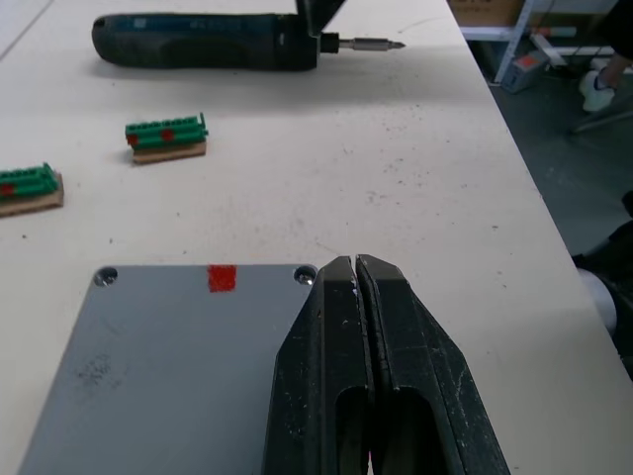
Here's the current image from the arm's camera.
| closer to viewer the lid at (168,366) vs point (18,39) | the lid at (168,366) |
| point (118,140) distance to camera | 0.250 m |
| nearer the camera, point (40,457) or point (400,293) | point (400,293) |
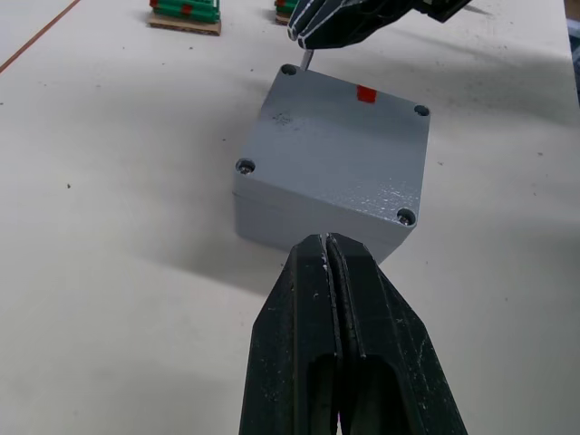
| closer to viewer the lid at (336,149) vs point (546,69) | the lid at (336,149) |
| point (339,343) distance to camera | 0.062 m |
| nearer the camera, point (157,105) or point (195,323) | point (195,323) |
